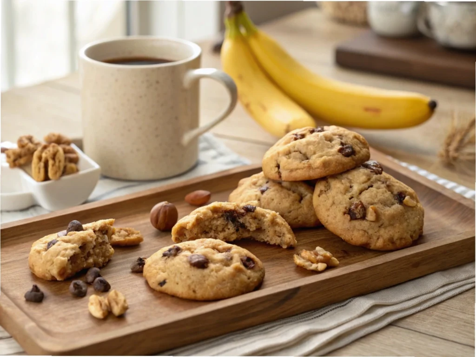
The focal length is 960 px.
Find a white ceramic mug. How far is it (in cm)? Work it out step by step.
Position in the image: (145, 106)
Endpoints: (132, 179), (156, 37)
Size in the image = sqrt((156 - 132)**2 + (179 - 37)**2) = 144 px
True size ~ 9.3 cm
Distance from the camera = focal length * true size / size in the image = 960 * 9.3 / 144 = 62.0 cm
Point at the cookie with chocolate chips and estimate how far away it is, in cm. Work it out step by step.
Position in the image: (203, 270)
Endpoints: (144, 270), (264, 271)
Size in the image = sqrt((264 - 144)**2 + (271 - 270)**2) = 120 px
True size ~ 6.2 cm
Distance from the camera = focal length * true size / size in the image = 960 * 6.2 / 120 = 49.6 cm
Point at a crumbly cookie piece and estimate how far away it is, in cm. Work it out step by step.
Position in the image: (234, 224)
Endpoints: (176, 222), (290, 227)
Size in the image = sqrt((290 - 176)**2 + (227 - 222)**2) = 114 px
True size ~ 6.4 cm
Distance from the camera = focal length * true size / size in the image = 960 * 6.4 / 114 = 53.9 cm
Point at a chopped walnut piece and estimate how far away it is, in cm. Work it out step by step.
Position in the image: (315, 259)
Endpoints: (294, 258), (338, 261)
Size in the image = sqrt((338 - 294)**2 + (261 - 258)**2) = 44 px
True size ~ 2.4 cm
Distance from the camera = focal length * true size / size in the image = 960 * 2.4 / 44 = 52.4 cm
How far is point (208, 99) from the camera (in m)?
0.81
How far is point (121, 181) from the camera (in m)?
0.64
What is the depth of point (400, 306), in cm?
50.9
